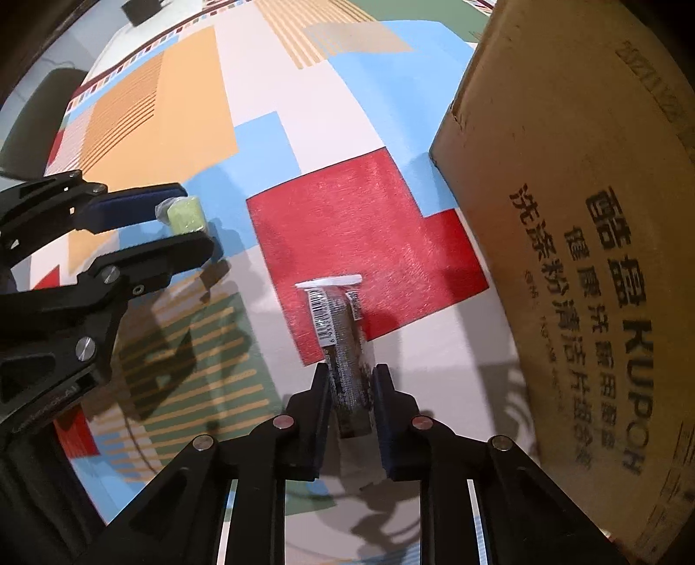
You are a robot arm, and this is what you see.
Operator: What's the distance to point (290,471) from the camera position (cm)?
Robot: 7
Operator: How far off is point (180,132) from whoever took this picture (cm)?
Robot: 15
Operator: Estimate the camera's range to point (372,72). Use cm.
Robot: 15
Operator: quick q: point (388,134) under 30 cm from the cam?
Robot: yes
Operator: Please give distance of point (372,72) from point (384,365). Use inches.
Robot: 8
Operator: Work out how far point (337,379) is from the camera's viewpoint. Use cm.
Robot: 11
